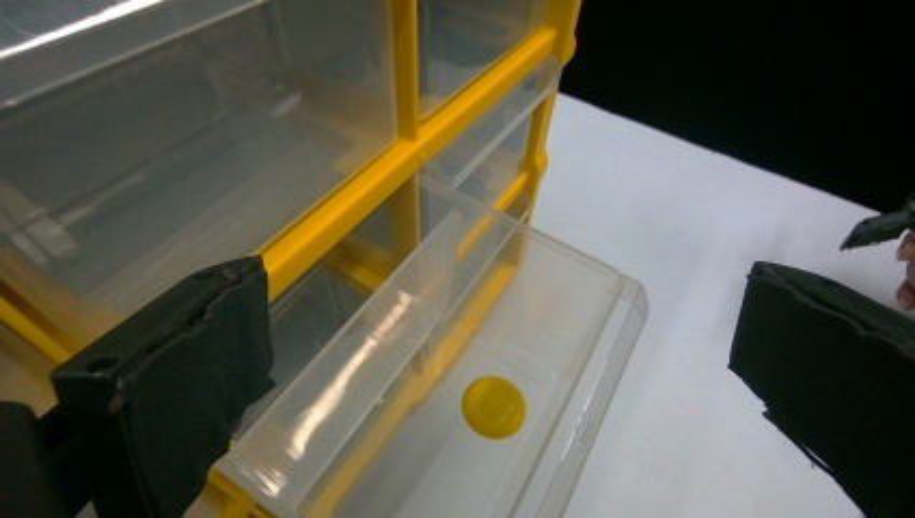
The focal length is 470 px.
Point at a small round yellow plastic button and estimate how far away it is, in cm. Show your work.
Pixel: (493, 406)
Endpoints: (472, 384), (517, 430)
Apparent span = √((517 − 472)² + (430 − 384)²) = 64 px
Real span ≈ 2.8 cm
Depth = focal length × real span ÷ apparent span = 470 × 2.8 ÷ 64 = 20.6 cm
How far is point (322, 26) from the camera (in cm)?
11.7
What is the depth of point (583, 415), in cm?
12.9
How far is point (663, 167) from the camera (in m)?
0.515
